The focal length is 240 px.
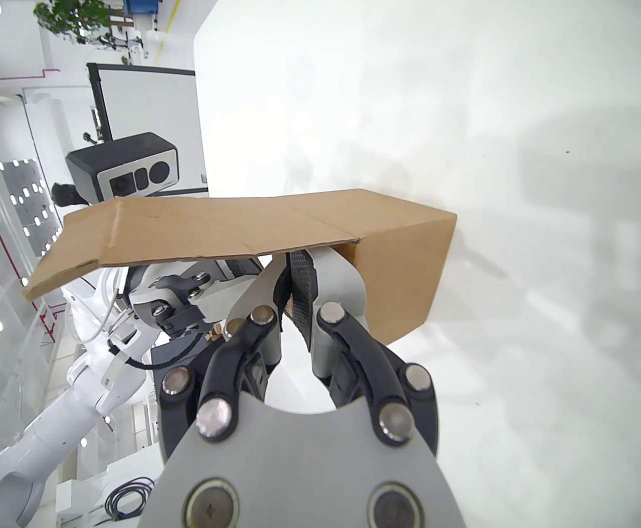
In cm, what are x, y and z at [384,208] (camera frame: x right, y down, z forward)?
(4.2, -2.7, 14.0)

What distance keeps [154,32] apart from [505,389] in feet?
19.584

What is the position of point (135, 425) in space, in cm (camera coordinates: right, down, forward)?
(-368.3, 356.3, 474.5)

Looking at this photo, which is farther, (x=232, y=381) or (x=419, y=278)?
(x=419, y=278)

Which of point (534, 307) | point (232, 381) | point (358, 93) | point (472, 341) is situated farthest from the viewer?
point (358, 93)

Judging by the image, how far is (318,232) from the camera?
99mm

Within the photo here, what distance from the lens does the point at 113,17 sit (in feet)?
11.811

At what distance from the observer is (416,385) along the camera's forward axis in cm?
6.8

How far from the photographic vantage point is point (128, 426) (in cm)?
472.9

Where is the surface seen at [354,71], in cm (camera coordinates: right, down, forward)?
(3.1, -13.6, 17.2)

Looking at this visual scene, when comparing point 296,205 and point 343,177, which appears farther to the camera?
point 343,177

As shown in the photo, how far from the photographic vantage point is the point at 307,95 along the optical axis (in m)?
0.223

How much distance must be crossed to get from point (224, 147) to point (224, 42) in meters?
0.162

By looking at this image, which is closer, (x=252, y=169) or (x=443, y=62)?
(x=443, y=62)

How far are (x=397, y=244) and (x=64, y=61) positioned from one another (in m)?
7.349

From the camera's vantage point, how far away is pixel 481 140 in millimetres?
117

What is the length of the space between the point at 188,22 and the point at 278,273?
3.730 metres

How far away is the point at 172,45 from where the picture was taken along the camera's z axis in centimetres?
311.9

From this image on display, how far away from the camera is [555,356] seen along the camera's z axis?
0.109 meters

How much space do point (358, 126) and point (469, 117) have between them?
0.082m

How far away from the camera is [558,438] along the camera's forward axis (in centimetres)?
11.2

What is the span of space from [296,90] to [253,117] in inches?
4.54

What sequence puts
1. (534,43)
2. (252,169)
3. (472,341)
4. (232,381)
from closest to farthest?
(232,381), (534,43), (472,341), (252,169)
